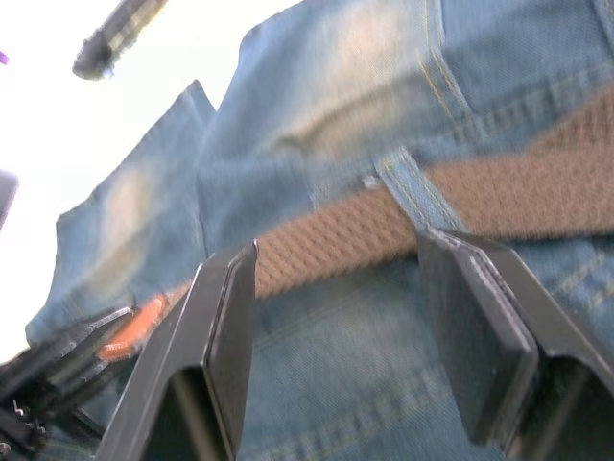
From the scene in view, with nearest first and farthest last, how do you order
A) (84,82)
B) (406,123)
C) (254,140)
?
(406,123) < (254,140) < (84,82)

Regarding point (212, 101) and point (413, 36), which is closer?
point (413, 36)

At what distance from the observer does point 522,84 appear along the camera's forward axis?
0.156 m

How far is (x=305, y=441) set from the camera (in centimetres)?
15.5

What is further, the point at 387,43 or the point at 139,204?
the point at 139,204

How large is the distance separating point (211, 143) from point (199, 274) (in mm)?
219

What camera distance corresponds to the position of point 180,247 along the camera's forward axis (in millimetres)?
269

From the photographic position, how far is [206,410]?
63 millimetres

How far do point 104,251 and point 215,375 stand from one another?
1.067 feet

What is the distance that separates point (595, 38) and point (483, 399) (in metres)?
0.154

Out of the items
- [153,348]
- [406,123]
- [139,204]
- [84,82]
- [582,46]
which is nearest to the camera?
[153,348]

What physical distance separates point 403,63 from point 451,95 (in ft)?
0.132

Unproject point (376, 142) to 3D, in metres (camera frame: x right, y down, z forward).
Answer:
(0.037, -0.044, 0.199)

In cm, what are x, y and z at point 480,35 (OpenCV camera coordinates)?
(8.3, -9.2, 17.9)

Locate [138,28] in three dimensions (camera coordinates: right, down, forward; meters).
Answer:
(-0.217, -0.254, 0.480)

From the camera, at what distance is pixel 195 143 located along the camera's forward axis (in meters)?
0.314

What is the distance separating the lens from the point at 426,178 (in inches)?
6.15

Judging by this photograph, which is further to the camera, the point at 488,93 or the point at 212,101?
the point at 212,101

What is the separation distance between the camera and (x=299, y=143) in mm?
229

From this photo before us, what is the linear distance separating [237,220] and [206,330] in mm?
173

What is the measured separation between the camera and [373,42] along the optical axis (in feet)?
0.753

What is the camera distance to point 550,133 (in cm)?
13.8

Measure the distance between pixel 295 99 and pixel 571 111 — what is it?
0.161m
